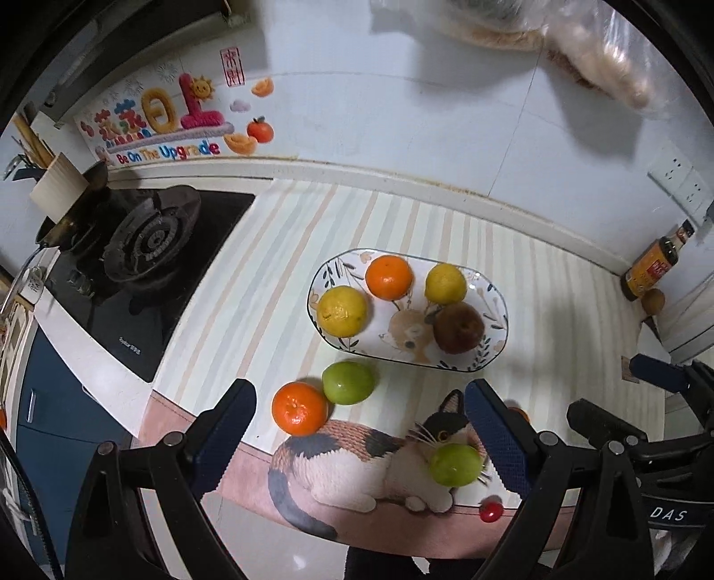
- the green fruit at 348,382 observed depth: 288 mm
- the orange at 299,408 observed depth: 275 mm
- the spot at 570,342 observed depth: 356 mm
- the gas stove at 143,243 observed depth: 422 mm
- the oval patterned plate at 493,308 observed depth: 363 mm
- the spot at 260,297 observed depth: 391 mm
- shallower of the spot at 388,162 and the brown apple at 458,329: the brown apple at 458,329
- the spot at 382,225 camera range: 456 mm
